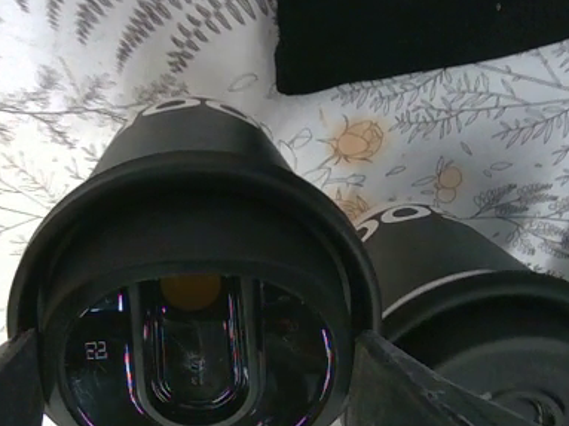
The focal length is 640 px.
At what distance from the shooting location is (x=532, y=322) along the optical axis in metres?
0.186

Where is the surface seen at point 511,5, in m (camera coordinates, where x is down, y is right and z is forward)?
(-0.077, 0.084, 0.260)

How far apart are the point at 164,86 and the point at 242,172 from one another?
0.144 metres

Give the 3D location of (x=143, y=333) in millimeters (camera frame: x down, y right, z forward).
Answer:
(27, -32, 142)

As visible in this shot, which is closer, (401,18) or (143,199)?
(143,199)

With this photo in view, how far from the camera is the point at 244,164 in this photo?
0.137 meters

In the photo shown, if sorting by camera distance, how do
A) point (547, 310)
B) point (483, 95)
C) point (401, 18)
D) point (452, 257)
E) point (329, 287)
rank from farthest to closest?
point (483, 95) > point (401, 18) > point (452, 257) > point (547, 310) > point (329, 287)

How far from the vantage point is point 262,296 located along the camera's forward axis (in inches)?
5.53

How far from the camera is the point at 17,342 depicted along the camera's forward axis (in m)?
0.125

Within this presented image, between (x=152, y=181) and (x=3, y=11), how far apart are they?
15.9 cm

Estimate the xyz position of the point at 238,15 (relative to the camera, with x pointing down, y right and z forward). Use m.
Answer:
(-0.078, -0.019, 0.260)

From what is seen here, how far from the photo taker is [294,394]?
148 mm

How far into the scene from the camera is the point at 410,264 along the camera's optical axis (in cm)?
22.1

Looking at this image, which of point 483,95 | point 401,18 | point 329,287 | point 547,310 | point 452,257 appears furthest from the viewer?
point 483,95

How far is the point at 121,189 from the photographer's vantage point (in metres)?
0.135

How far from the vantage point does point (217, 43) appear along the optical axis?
0.263m

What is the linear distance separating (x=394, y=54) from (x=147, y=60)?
9.8 cm

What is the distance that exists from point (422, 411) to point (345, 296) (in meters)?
0.049

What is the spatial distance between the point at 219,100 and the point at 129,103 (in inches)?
1.47

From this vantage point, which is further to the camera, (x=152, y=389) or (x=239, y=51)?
(x=239, y=51)

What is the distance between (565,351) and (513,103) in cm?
13.2

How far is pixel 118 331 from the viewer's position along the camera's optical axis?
0.138 meters
